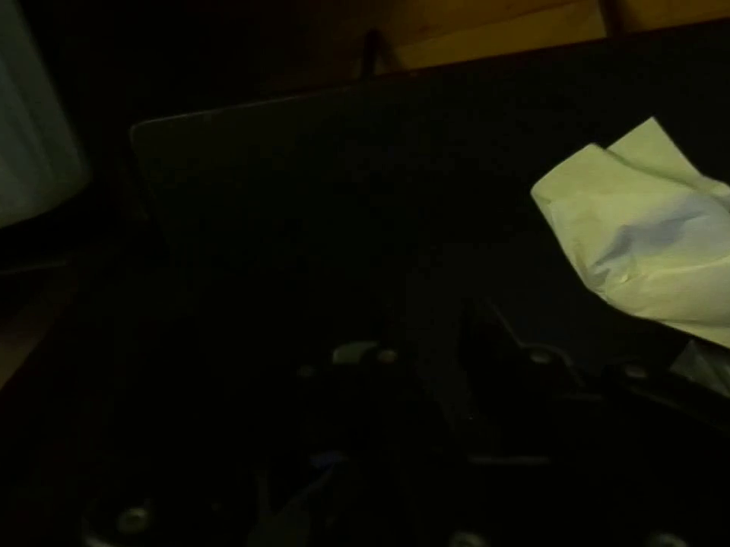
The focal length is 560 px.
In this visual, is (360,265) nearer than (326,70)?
Yes

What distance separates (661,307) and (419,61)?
71.9cm

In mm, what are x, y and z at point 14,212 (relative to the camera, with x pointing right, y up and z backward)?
(-340, 59, -518)

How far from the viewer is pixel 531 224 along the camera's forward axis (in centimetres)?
35.8

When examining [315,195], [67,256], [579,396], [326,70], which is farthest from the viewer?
[326,70]

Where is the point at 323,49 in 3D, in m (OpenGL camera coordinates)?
(-0.073, 0.389, -0.968)

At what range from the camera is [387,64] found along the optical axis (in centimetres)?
96.5

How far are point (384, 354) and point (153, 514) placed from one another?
0.06m

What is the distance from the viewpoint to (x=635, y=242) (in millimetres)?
332

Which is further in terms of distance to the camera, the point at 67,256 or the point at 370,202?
the point at 67,256

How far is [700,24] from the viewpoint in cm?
29.4

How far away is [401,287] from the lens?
0.40 meters

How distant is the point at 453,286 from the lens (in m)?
0.39

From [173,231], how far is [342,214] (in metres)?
0.13

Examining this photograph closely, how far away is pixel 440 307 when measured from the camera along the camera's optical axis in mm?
400

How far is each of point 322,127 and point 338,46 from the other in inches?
27.01

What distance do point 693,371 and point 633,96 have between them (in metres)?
0.19

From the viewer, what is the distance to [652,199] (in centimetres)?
31.8

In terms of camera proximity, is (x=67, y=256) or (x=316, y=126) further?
(x=67, y=256)

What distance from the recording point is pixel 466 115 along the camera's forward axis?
0.33m

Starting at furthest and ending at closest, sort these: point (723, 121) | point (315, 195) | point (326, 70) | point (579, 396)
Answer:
point (326, 70) → point (315, 195) → point (723, 121) → point (579, 396)

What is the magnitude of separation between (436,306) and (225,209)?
163 mm

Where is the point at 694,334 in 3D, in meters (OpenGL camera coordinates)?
(0.200, -0.038, -0.357)
